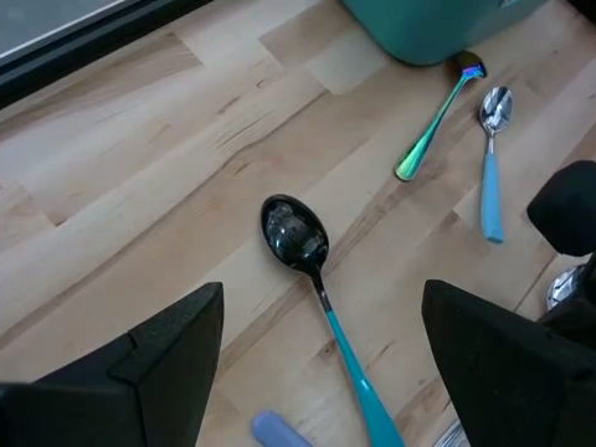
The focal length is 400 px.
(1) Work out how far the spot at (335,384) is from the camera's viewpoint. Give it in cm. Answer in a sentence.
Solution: The camera is 26.1 cm from the spot at (335,384).
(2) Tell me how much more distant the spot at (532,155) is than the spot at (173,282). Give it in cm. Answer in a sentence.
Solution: That's about 10.7 cm.
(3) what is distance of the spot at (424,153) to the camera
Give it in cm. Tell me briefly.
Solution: Approximately 33.5 cm.
